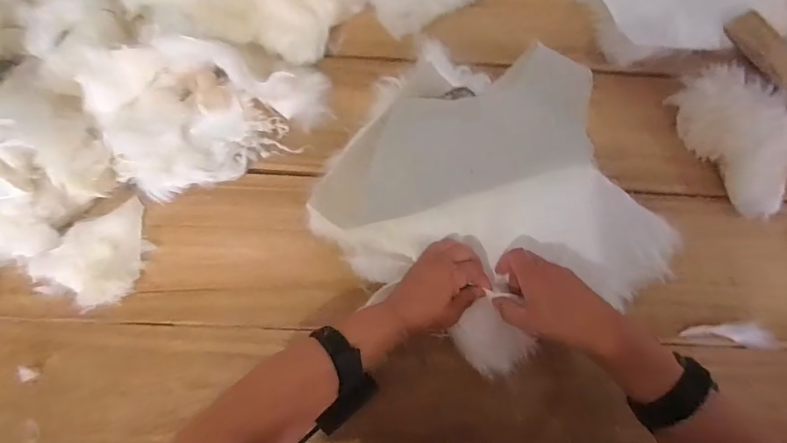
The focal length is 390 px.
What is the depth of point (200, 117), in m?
0.430
